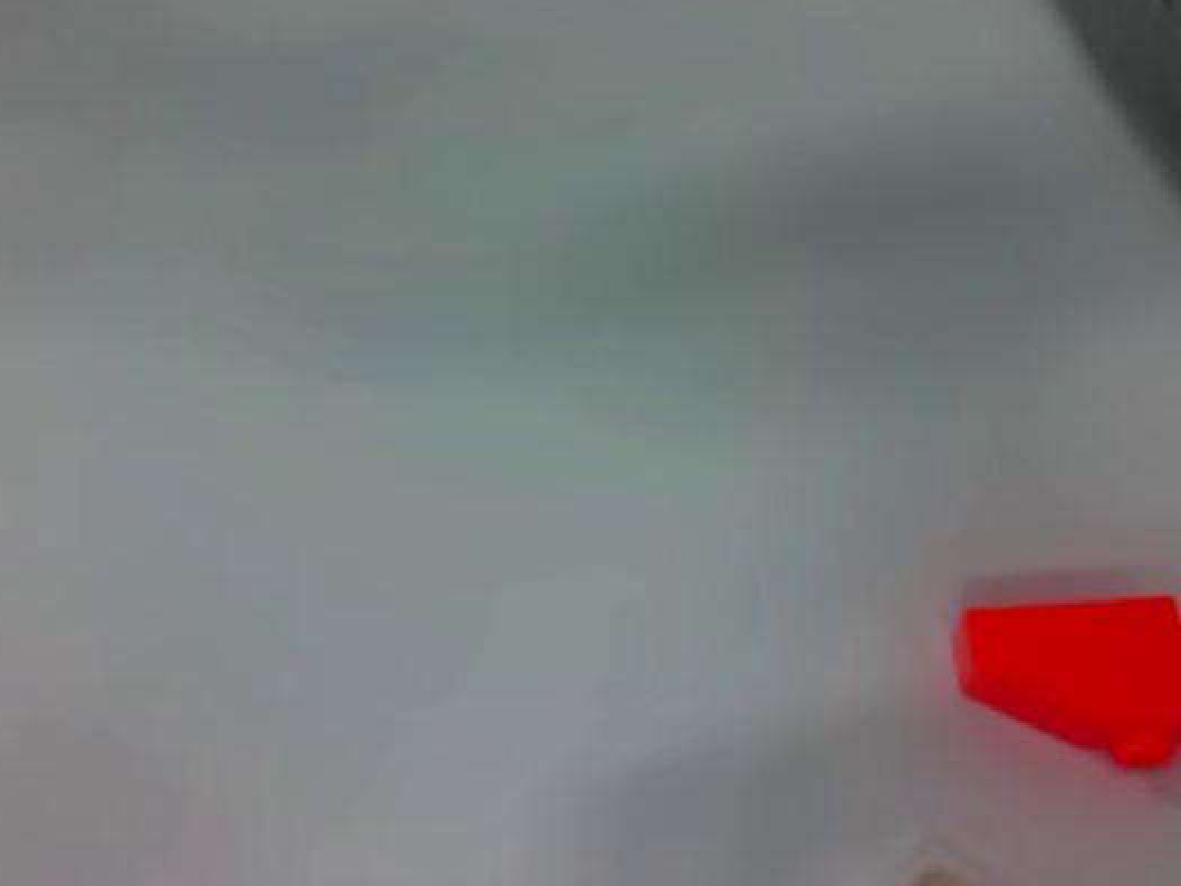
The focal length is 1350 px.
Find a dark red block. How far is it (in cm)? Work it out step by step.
Pixel: (1083, 672)
Edge pixels: (1068, 603), (1068, 739)
Size in pixels = 739 - 603 = 136 px
True size ≈ 2.1 cm
Distance = focal length · true size / size in pixels = 1350 · 2.1 / 136 = 20.8 cm
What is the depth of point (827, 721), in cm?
23.0
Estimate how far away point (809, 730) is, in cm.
22.9
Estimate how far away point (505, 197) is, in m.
0.294
